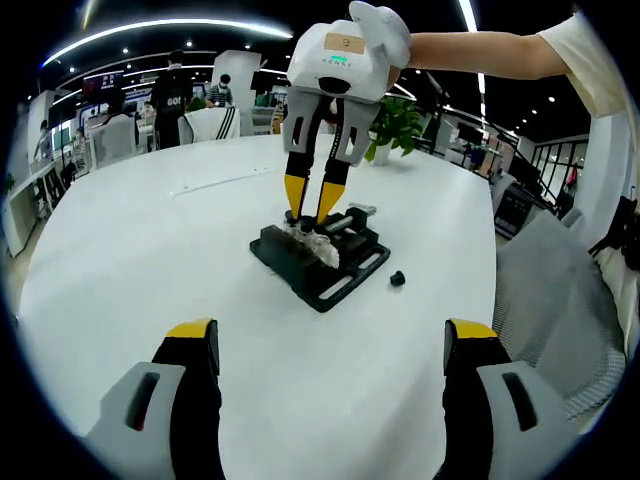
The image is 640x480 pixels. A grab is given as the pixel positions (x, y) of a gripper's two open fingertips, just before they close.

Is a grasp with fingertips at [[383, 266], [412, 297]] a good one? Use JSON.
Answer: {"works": true}

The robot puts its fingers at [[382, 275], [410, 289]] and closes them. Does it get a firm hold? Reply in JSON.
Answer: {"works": true}

